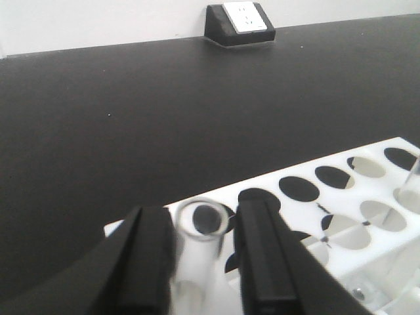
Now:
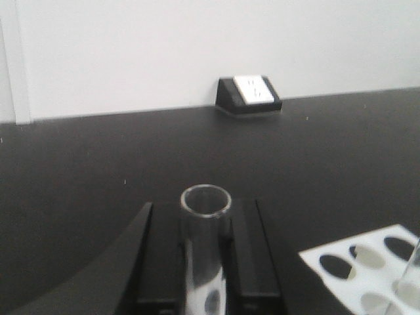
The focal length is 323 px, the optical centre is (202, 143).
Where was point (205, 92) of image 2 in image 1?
[193, 21]
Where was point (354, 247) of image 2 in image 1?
[352, 159]
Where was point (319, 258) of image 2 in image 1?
[315, 170]
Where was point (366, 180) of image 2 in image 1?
[362, 105]
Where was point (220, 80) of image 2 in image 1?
[209, 7]
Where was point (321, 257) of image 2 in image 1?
[316, 168]
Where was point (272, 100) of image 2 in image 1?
[264, 28]
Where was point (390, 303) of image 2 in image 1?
[391, 208]
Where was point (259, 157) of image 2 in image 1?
[251, 86]
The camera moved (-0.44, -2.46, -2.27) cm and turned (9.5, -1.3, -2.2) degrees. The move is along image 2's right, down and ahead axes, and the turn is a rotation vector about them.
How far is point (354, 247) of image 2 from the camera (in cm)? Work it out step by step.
Same point in image 1: (352, 159)
Lens distortion: small
With the camera's turn undone = (352, 159) rotated by (-9.5, 1.3, 2.2) degrees = (363, 220)
Parallax in y = 220 - 247 = -27 px
Pixels from centre = 220 - 143 = 77 px
Depth = (focal length * move down - pixels from centre * move ahead) / parallax = (323 * (-2.46) - 77 * (-2.27)) / (-27) = (-794.58 - (-174.79)) / (-27) = -619.79 / (-27) = 23.0 cm
